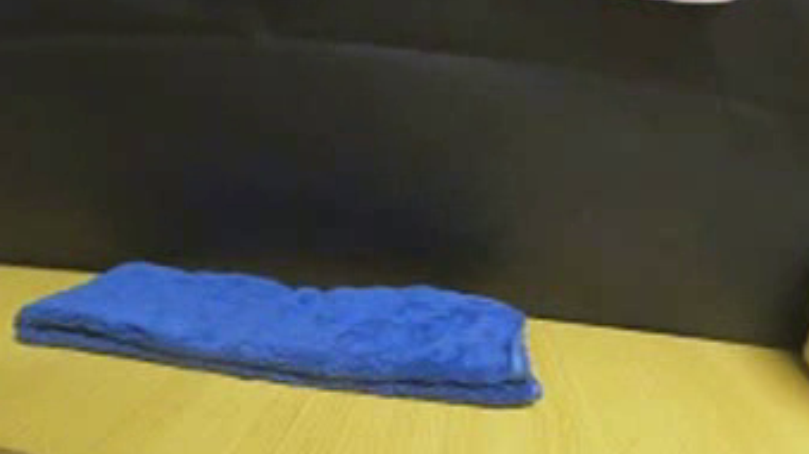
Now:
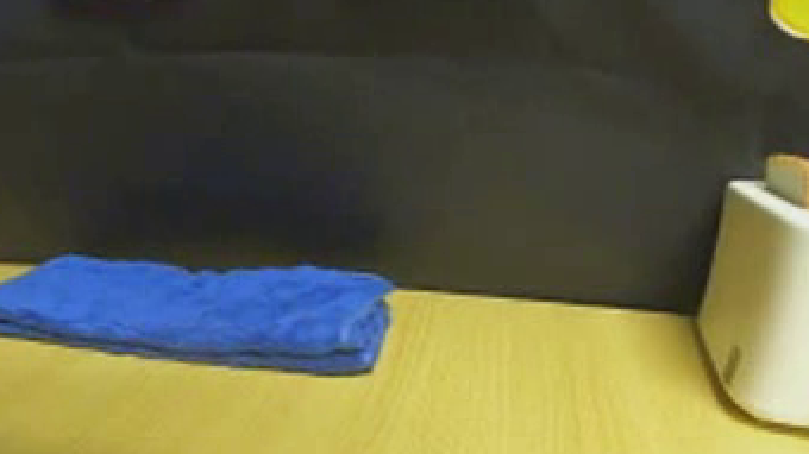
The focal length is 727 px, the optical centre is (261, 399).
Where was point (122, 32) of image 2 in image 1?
[257, 12]
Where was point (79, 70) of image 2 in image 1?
[195, 50]
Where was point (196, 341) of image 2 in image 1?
[349, 365]
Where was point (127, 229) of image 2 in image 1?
[221, 234]
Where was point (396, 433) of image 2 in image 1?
out of view
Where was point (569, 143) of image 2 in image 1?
[706, 176]
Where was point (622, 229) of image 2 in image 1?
[735, 262]
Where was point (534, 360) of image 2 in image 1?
[682, 394]
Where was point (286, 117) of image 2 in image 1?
[429, 123]
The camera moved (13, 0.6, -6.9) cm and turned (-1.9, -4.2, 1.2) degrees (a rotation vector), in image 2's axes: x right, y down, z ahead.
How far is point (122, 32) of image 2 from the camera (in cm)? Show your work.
Match in image 1: (257, 12)
Lens distortion: too large to triangulate
Depth by eye ≈ 48.9 cm
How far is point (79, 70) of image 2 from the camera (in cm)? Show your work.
Match in image 1: (195, 50)
Lens distortion: too large to triangulate
Depth by eye ≈ 52.4 cm
